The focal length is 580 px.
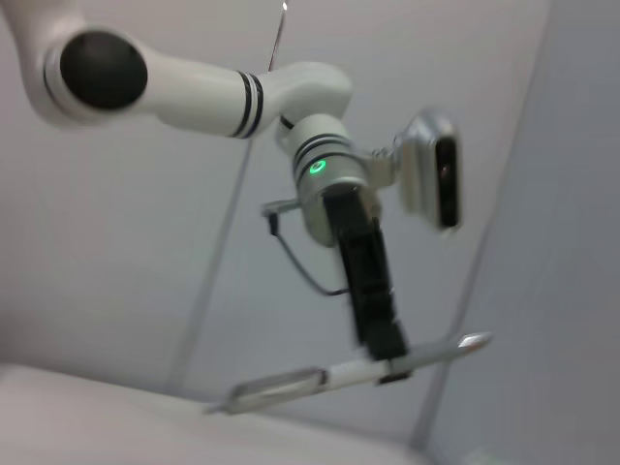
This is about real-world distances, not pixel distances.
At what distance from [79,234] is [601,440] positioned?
0.672 meters

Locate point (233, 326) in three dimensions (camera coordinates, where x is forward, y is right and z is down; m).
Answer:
(0.845, -0.119, 0.134)

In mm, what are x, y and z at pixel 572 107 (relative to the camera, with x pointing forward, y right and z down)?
(809, 349, -173)

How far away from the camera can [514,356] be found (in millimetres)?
813

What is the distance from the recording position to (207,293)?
32.65 inches

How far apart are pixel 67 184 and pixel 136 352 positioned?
245 mm

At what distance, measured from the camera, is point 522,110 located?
3.005 feet

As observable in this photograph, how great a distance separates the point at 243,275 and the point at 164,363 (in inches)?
6.49

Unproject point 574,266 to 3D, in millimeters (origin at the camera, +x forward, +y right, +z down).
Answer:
(738, 322, 41)

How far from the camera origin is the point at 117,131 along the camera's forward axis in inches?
30.67

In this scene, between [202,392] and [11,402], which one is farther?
[202,392]

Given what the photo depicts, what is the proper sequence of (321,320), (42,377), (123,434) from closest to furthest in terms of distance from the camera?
(123,434) → (42,377) → (321,320)

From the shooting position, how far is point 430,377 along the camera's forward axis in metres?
0.935

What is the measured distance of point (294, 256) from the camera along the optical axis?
0.850 m

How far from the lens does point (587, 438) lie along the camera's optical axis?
0.655m

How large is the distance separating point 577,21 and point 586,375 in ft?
1.597

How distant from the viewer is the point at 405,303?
0.905 metres

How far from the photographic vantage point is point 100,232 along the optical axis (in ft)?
2.583

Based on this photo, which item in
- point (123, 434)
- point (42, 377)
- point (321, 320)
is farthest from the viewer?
point (321, 320)

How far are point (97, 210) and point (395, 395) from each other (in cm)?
52.3

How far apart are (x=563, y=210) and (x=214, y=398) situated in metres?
0.549

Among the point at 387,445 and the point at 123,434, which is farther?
the point at 387,445

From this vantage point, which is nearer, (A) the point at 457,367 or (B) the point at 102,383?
(B) the point at 102,383
